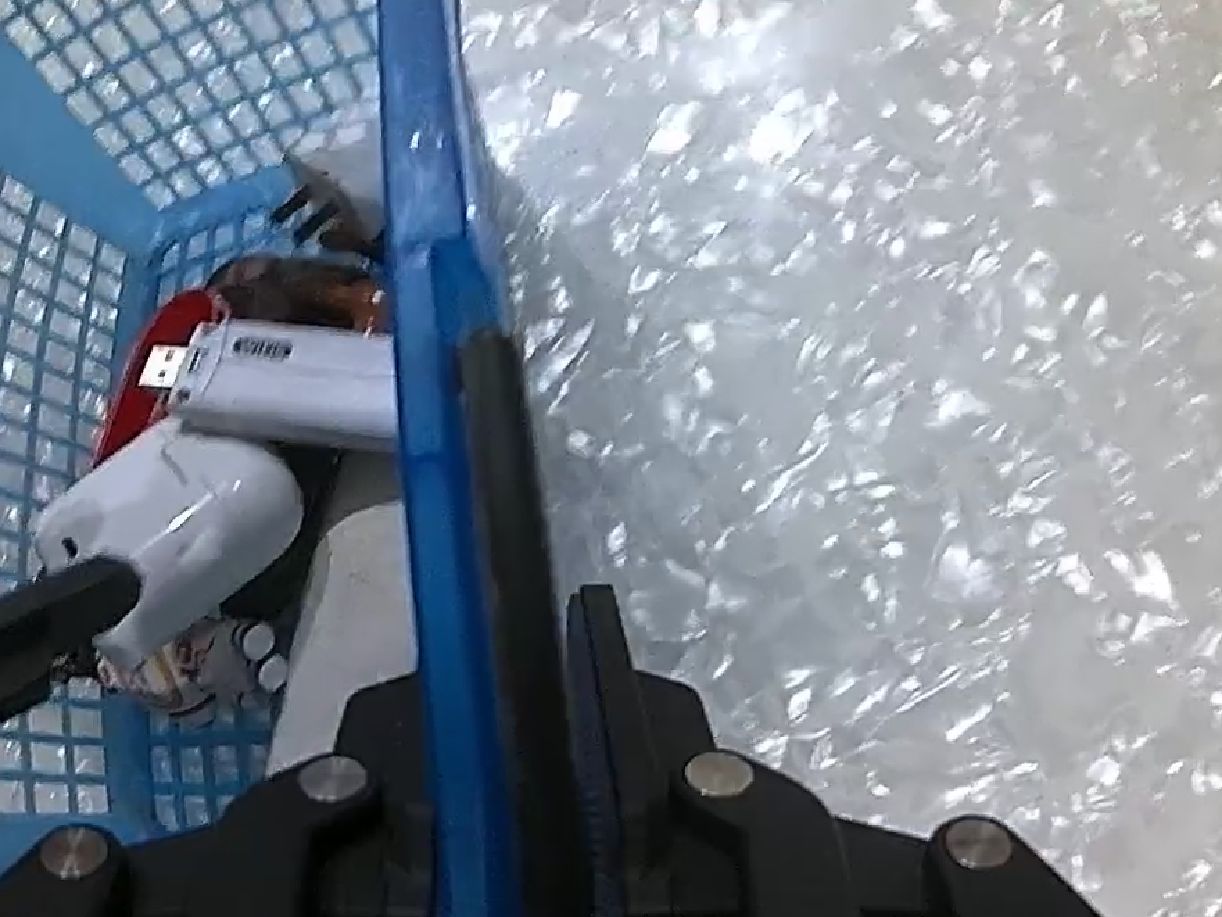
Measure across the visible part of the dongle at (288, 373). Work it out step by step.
True size ≈ 2.9 cm
Opposite edges: (281, 443), (293, 327)
Apparent size = √((293 - 281)² + (443 - 327)²) = 117 px
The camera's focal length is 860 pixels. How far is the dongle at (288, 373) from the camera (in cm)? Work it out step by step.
Distance from the camera = focal length · true size / apparent size = 860 · 2.9 / 117 = 21.3 cm
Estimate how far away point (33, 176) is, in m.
0.245
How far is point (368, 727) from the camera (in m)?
0.088
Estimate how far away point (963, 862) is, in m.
0.064
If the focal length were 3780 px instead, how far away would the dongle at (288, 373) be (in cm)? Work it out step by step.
Distance from the camera = focal length · true size / apparent size = 3780 · 2.9 / 117 = 93.7 cm
